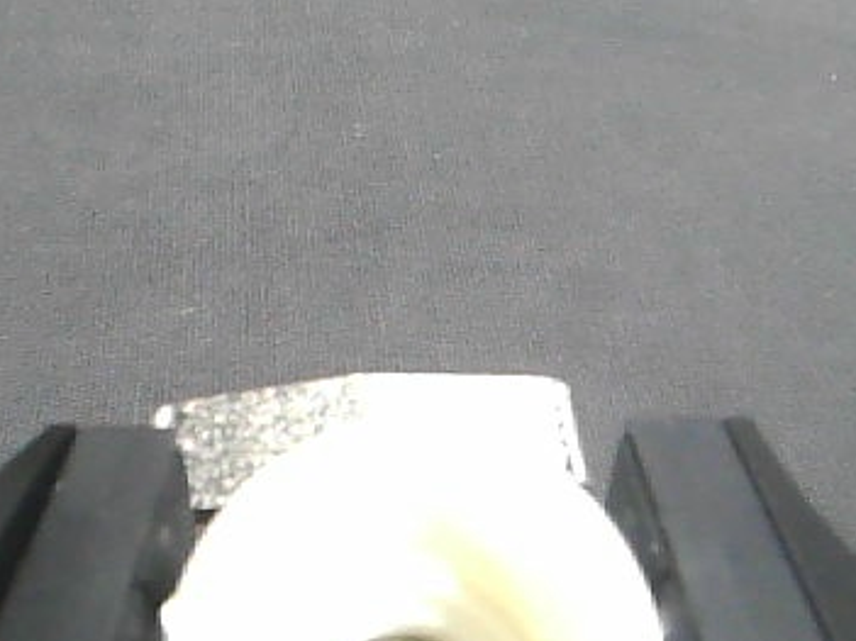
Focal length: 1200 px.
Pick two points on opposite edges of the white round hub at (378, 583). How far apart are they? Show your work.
Physical span ≈ 3.7 cm
Edges: (179, 583), (647, 583)
Span in the image = 647 − 179 = 468 px
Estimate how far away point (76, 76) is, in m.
0.565
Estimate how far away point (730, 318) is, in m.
0.462
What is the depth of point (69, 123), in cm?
53.9
